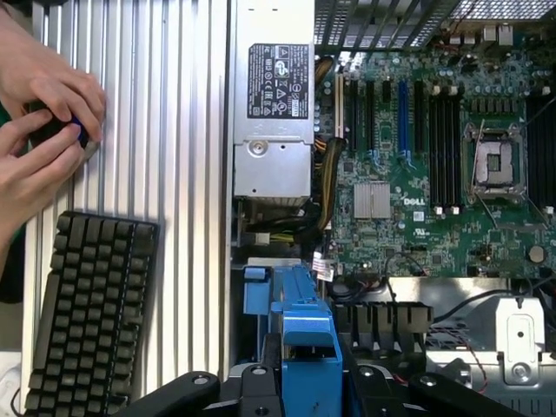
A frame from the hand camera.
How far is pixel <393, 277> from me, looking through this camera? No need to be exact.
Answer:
~41 cm
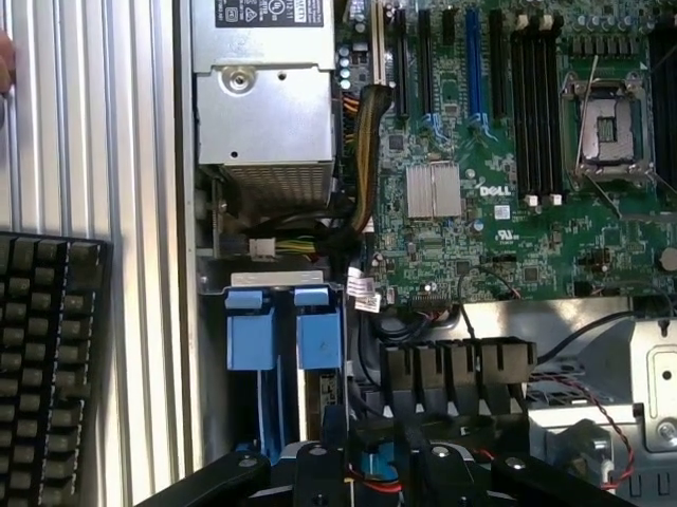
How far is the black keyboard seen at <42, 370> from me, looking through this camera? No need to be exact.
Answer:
~32 cm
